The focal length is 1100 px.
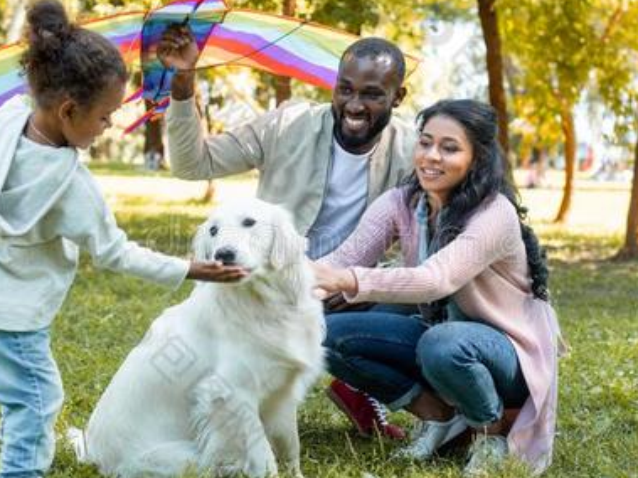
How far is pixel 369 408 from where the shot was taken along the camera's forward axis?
5482 millimetres

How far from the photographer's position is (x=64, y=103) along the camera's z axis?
12.0 feet

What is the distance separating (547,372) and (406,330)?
67 cm

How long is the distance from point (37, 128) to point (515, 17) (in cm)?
1339

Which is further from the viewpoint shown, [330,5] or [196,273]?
[330,5]

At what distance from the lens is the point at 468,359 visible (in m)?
4.56

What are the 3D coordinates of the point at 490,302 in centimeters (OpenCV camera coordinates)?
(75, 28, 483)

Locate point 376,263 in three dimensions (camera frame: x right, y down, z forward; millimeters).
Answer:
(266, 113, 5122)

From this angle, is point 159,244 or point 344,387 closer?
point 344,387

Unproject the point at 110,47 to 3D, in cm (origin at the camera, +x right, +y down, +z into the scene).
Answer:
(-70, -64, 369)

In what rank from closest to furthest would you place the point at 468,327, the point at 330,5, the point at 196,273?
the point at 196,273 → the point at 468,327 → the point at 330,5

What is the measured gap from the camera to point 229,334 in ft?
13.9

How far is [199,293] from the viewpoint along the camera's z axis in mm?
4278

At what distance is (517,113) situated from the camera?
19.2 metres

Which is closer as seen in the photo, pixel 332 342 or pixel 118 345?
pixel 332 342

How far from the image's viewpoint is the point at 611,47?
1646 cm

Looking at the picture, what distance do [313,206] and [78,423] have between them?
5.27 ft

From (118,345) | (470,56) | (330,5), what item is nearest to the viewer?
(118,345)

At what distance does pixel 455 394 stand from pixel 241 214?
4.28 ft

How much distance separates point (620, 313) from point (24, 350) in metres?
7.32

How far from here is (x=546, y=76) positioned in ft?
55.5

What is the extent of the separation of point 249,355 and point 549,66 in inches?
527

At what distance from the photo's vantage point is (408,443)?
17.6 feet
